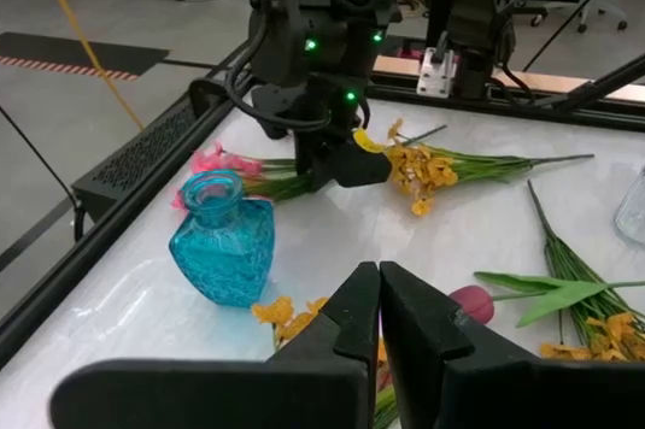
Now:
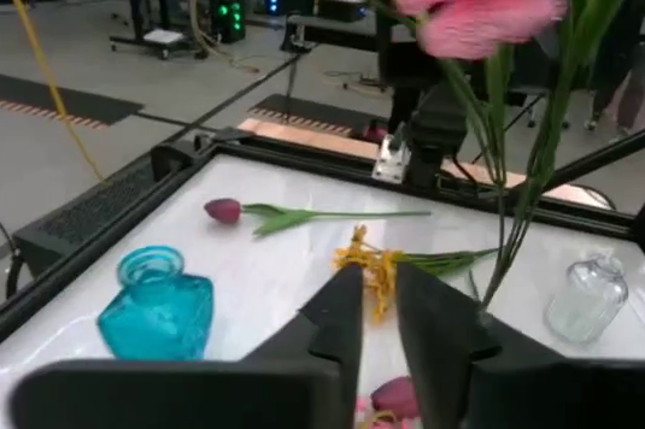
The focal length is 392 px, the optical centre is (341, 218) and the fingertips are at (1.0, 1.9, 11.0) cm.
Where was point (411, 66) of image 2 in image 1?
out of view
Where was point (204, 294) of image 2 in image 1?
[265, 216]
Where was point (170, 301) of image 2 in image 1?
[234, 223]
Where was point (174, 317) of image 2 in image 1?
[239, 238]
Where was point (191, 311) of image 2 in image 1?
[255, 232]
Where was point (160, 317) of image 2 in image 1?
[227, 238]
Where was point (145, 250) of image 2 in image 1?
[204, 175]
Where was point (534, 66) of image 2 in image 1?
out of view
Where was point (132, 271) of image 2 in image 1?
[193, 196]
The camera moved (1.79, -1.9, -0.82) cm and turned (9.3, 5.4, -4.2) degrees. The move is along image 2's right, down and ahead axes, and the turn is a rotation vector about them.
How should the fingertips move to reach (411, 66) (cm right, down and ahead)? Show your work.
In image 1: out of view, so can't triangulate
Estimated depth ≈ 24.3 cm
Right of the camera = (x - centre x) · depth / focal length = (411 - 341) · 24.3 / 392 = 4.3 cm
Down from the camera = (y - centre y) · depth / focal length = (66 - 218) · 24.3 / 392 = -9.4 cm
Offset = (right, down, depth) - fingertips = (4.3, -9.4, 24.3) - (1.0, 1.9, 11.0) = (3.3, -11.3, 13.3) cm
Between the fingers? no
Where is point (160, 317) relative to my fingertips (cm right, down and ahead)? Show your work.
In image 1: (227, 238)
Lens distortion: small
Without the rotation = (227, 238) rotated by (-9.3, -5.4, 4.2) degrees = (179, 294)
Shift in y = 294 - 317 = -23 px
Pixels from centre = 294 - 218 = 76 px
Depth = (focal length · move down - pixels from centre · move ahead) / shift = (392 · (-1.9) - 76 · (-0.82)) / (-23) = (-744.8 - (-62.32)) / (-23) = -682.48 / (-23) = 29.7 cm
Right of the camera = (x - centre x) · depth / focal length = (160 - 341) · 29.7 / 392 = -13.7 cm
Down from the camera = (y - centre y) · depth / focal length = (317 - 218) · 29.7 / 392 = 7.5 cm
Offset = (right, down, depth) - fingertips = (-13.7, 7.5, 29.7) - (1.0, 1.9, 11.0) = (-14.7, 5.6, 18.7) cm
Between the fingers? no
